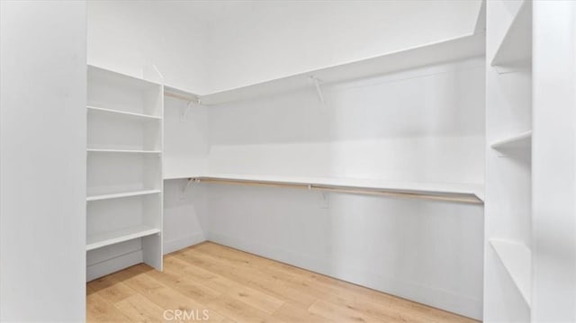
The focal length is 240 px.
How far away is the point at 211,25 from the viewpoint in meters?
2.85

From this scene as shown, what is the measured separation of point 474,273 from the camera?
1.45m

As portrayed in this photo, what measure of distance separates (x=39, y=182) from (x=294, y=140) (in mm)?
1857

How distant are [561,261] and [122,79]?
256cm

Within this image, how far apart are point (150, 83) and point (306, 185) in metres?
1.60

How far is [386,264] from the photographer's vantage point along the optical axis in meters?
1.73

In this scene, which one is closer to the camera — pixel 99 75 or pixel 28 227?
pixel 28 227

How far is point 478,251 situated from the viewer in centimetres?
144

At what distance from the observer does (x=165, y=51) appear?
244 centimetres

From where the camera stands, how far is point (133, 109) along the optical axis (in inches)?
85.8

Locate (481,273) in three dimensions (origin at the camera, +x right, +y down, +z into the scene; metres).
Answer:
(1.17, 0.68, 1.43)

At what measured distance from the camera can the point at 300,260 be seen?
212 centimetres

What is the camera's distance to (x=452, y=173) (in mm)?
1552

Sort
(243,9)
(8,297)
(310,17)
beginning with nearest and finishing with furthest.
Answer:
(8,297)
(310,17)
(243,9)

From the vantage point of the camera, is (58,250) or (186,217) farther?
(186,217)

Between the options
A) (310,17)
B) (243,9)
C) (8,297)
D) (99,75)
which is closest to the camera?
(8,297)

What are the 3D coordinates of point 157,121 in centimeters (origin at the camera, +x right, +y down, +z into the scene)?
(-118, -36, 213)

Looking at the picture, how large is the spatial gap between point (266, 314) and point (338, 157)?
125cm

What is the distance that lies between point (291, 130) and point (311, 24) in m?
0.98

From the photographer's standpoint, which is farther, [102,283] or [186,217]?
[186,217]

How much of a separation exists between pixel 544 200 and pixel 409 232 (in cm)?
124

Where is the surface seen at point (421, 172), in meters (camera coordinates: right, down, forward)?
(0.94, 0.08, 1.65)

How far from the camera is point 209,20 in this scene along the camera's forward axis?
2795mm
